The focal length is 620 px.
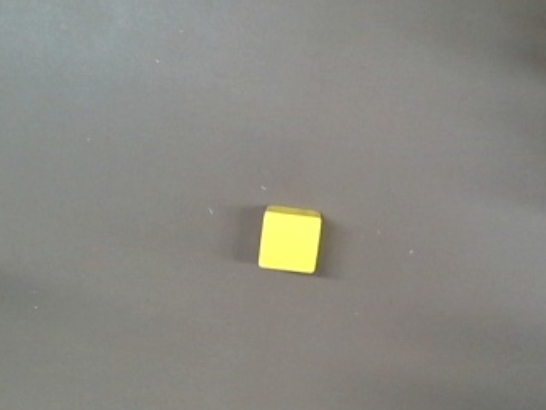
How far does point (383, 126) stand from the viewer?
0.56 meters

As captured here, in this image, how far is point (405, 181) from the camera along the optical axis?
567 mm

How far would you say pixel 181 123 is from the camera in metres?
0.58

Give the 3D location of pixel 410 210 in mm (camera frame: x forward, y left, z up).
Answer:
(570, -130, -5)

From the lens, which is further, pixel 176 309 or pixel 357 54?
pixel 176 309

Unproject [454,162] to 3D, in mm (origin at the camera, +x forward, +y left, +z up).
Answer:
(562, -170, 39)

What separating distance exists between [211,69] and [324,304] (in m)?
0.24

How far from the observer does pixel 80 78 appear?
1.898ft

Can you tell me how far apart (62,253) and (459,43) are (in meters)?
0.42

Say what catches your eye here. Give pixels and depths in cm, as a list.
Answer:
- block (291, 242): 52.9 cm

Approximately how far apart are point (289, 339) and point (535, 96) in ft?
1.07

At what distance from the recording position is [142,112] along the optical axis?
0.58 metres

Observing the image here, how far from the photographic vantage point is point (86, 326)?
605 millimetres

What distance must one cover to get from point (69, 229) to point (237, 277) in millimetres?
164

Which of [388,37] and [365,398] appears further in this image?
[365,398]

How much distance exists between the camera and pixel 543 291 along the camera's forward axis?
56.9cm

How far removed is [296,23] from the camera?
0.56 m
